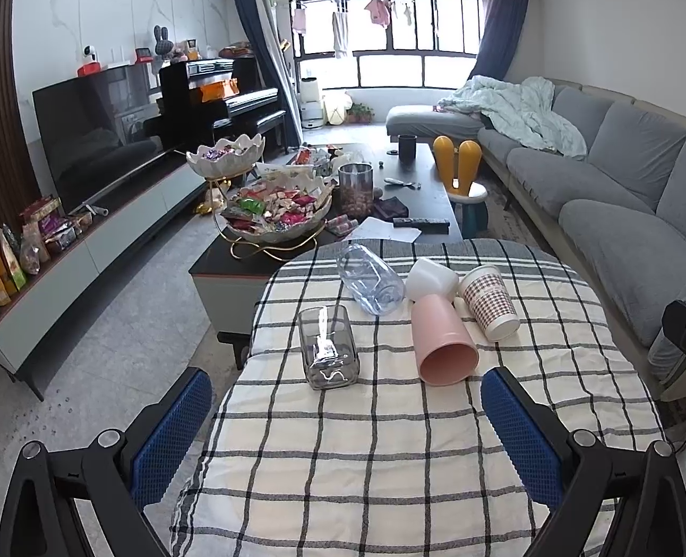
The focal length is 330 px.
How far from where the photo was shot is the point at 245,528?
232mm

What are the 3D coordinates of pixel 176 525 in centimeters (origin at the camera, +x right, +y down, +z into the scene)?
(-17.1, 25.2, 22.8)

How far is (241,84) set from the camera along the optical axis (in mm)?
2755

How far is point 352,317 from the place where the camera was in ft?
1.528

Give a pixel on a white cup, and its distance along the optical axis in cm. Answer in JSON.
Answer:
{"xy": [430, 279], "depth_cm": 43.7}

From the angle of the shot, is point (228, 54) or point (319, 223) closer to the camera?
point (319, 223)

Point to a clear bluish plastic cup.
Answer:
(368, 278)

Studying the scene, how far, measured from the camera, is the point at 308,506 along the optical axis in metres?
0.255

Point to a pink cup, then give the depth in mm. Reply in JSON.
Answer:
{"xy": [443, 341], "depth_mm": 329}

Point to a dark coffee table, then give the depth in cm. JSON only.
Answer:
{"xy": [424, 181], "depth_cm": 113.5}

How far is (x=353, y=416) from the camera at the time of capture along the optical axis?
1.109 feet

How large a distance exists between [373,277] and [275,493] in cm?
30.5

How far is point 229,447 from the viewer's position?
30.8 cm

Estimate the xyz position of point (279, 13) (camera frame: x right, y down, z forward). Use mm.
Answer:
(-801, -3275, 2996)

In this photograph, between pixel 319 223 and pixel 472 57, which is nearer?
pixel 319 223

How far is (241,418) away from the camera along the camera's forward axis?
13.37 inches

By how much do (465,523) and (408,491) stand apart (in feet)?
0.220

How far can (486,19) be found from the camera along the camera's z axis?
7.103 ft

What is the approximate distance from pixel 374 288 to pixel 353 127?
13.076 feet

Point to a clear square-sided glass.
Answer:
(328, 347)

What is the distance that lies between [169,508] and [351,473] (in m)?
0.675

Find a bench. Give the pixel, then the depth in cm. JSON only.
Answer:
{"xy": [403, 473], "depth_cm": 27.7}

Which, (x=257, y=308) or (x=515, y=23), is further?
(x=515, y=23)
